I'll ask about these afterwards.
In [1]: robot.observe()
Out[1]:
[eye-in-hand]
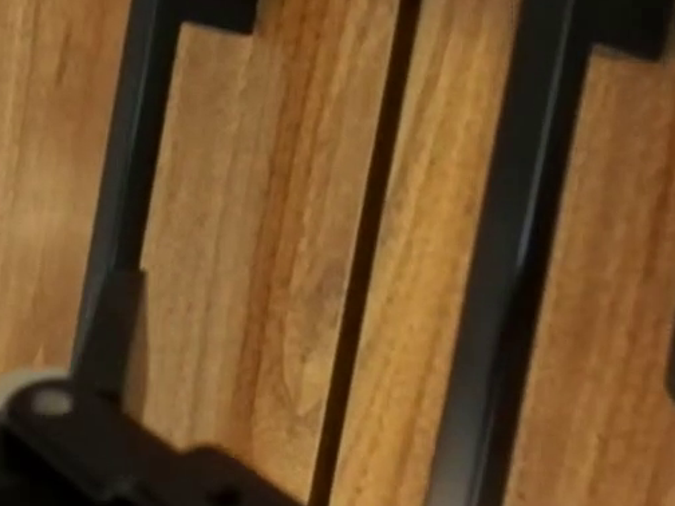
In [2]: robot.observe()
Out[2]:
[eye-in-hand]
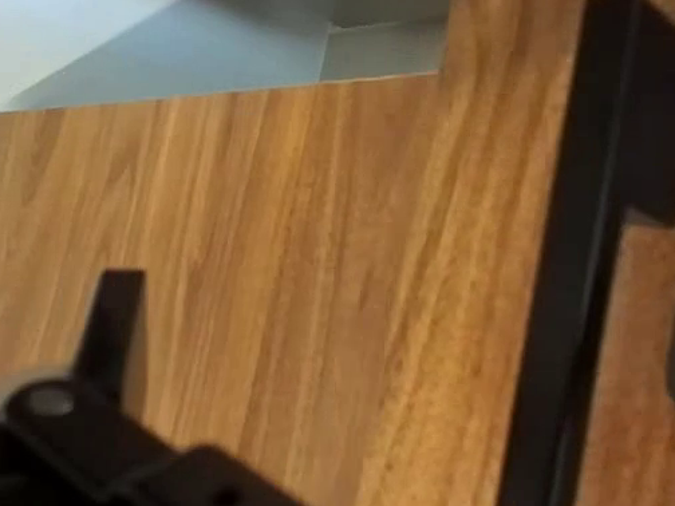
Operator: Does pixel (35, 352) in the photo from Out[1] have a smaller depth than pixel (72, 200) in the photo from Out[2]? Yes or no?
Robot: yes
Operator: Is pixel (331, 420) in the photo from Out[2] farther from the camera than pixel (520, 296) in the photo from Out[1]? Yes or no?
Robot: yes
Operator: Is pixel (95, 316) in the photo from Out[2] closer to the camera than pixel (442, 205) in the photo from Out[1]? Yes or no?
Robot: yes
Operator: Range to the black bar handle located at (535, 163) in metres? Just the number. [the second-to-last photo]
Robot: 0.164
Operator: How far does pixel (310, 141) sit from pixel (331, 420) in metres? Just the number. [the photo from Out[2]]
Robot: 0.136
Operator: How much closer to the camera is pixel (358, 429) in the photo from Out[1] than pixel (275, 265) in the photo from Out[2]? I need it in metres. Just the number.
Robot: 0.251
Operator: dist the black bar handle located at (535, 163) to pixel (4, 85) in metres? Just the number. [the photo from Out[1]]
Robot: 0.229
